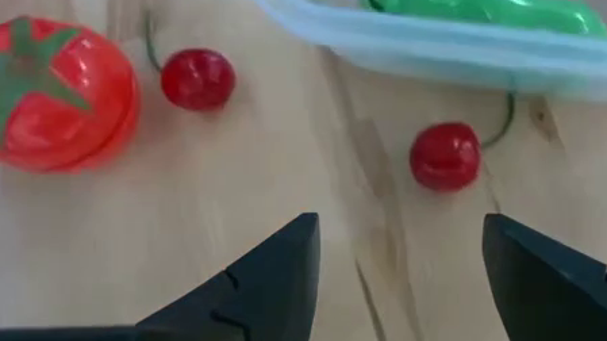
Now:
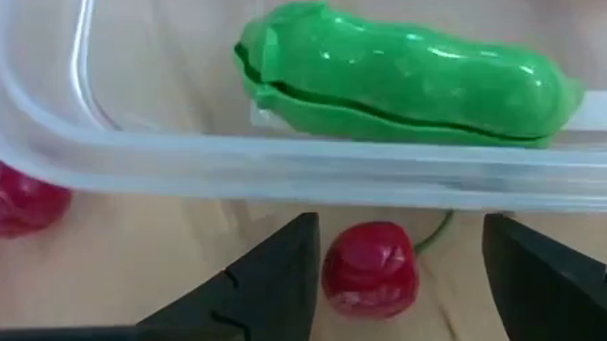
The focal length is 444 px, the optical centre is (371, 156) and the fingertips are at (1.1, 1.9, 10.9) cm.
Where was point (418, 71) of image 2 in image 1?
[498, 12]
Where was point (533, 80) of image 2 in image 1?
[582, 26]
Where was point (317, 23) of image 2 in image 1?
out of view
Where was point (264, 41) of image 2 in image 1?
out of view
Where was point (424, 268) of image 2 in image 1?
[483, 165]
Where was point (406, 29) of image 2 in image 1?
out of view
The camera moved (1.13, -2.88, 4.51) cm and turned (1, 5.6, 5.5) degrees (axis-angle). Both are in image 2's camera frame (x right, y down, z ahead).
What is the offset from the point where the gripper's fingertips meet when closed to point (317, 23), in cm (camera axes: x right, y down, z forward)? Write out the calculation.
Same point in image 1: out of view, so can't triangulate
Depth by eye ≈ 10.3 cm
Right of the camera = (x - centre x) · depth / focal length = (317 - 371) · 10.3 / 444 = -1.3 cm
Down from the camera = (y - centre y) · depth / focal length = (23 - 156) · 10.3 / 444 = -3.1 cm
Offset = (right, down, depth) - fingertips = (-1.3, -3.1, 10.3) - (1.1, 1.9, 10.9) = (-2.4, -5.0, -0.6) cm
Between the fingers? no
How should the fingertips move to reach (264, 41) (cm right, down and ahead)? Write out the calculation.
Same point in image 1: out of view, so can't triangulate
Depth by eye ≈ 10.5 cm
Right of the camera = (x - centre x) · depth / focal length = (264 - 371) · 10.5 / 444 = -2.5 cm
Down from the camera = (y - centre y) · depth / focal length = (41 - 156) · 10.5 / 444 = -2.7 cm
Offset = (right, down, depth) - fingertips = (-2.5, -2.7, 10.5) - (1.1, 1.9, 10.9) = (-3.6, -4.6, -0.4) cm
Between the fingers? no
